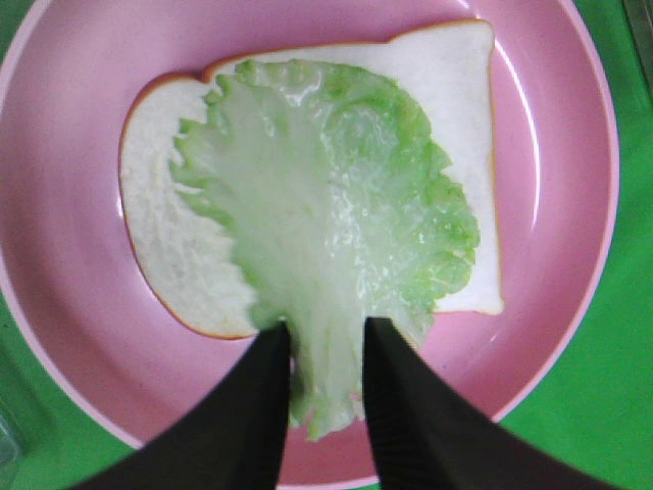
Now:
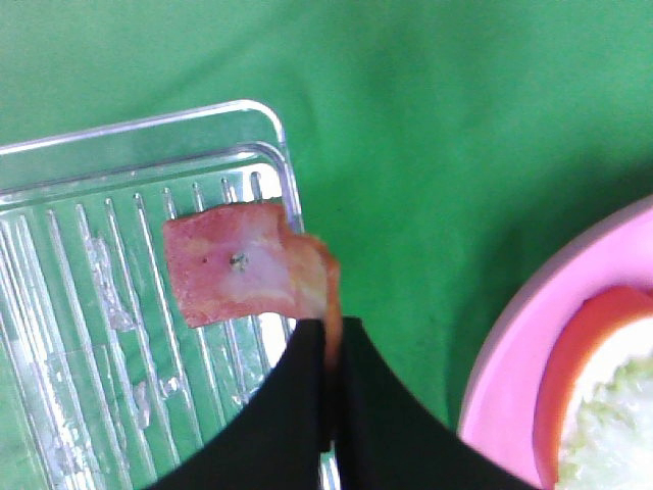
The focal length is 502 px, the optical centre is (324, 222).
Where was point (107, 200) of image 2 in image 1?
out of view
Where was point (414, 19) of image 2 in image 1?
out of view
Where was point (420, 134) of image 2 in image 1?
out of view
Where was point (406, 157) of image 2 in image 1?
out of view
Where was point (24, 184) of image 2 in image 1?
out of view
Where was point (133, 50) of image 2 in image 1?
out of view
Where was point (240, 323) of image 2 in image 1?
out of view
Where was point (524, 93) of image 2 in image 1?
out of view
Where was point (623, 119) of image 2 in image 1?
out of view
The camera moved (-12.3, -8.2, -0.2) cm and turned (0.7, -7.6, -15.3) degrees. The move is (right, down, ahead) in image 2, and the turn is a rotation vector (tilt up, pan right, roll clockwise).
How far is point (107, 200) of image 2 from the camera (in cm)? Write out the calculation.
Match in image 1: out of view, so can't triangulate
Depth by eye ≈ 18.6 cm
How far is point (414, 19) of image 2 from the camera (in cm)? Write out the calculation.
Match in image 1: out of view, so can't triangulate
Depth by eye ≈ 17.4 cm
